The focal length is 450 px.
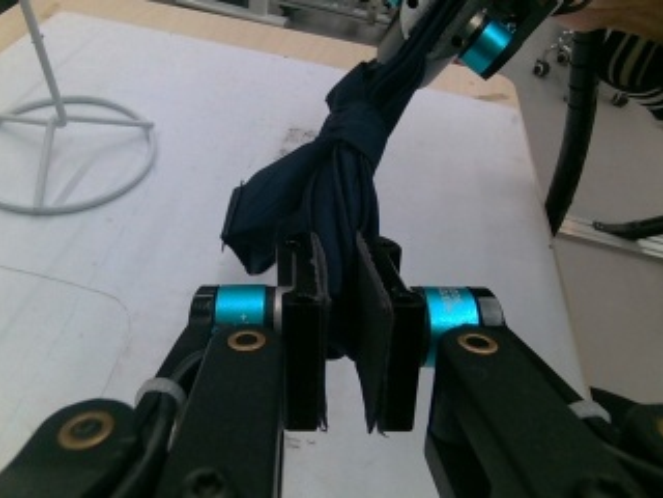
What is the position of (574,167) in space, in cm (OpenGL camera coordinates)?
(18.6, 6.3, -36.2)

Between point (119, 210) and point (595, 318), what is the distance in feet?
3.730

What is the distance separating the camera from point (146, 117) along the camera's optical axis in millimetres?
369

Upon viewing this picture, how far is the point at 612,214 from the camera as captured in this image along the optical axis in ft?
4.430

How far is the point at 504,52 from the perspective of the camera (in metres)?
0.154

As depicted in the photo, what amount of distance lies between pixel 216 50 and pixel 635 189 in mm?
1439

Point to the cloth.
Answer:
(328, 187)

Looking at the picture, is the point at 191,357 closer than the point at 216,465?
No

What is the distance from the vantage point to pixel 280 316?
78 millimetres

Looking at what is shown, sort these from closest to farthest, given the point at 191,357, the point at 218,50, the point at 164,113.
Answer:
the point at 191,357 < the point at 164,113 < the point at 218,50

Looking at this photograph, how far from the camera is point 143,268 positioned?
0.274 m

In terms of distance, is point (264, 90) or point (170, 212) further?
point (264, 90)

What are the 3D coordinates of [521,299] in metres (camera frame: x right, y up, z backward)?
(0.127, -0.034, -0.316)

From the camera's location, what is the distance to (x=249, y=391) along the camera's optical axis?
58 mm

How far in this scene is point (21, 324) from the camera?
235mm

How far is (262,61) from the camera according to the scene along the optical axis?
1.505 ft

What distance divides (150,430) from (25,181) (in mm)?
320

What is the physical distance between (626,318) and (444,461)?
126.8cm
